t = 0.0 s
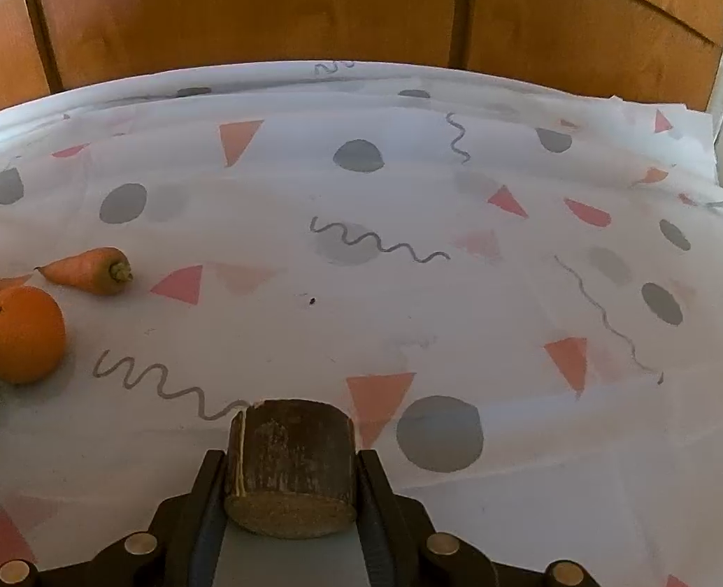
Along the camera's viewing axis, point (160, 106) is 0.297 m out.
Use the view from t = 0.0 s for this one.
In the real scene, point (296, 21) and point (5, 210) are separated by 0.278 m, point to point.
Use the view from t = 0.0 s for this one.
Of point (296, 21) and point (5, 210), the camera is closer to point (5, 210).
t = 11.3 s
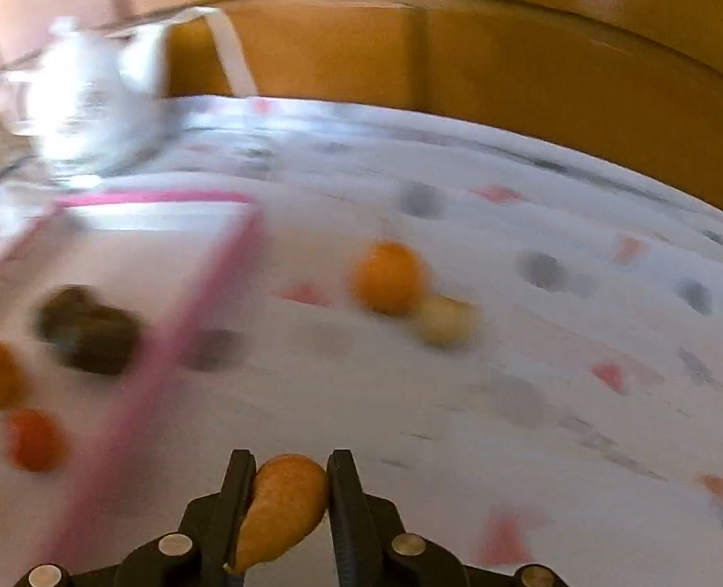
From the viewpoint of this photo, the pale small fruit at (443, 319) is 0.212 m away.
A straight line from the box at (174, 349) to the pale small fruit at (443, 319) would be 0.130 m long.
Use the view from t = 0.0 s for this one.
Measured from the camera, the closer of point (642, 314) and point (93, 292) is point (93, 292).
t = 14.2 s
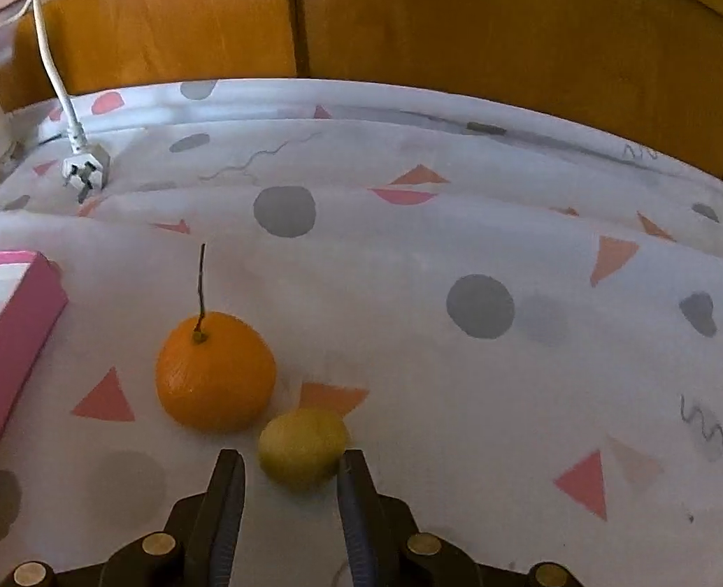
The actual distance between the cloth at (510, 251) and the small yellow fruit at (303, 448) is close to 0.130 m.
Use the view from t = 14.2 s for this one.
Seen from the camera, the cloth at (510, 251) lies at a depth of 0.191 m.
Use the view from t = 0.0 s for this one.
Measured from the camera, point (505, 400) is 0.146 m away.
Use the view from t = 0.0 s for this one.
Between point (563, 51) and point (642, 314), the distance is 0.315 m.
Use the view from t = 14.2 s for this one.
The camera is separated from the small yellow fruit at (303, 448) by 0.116 m.
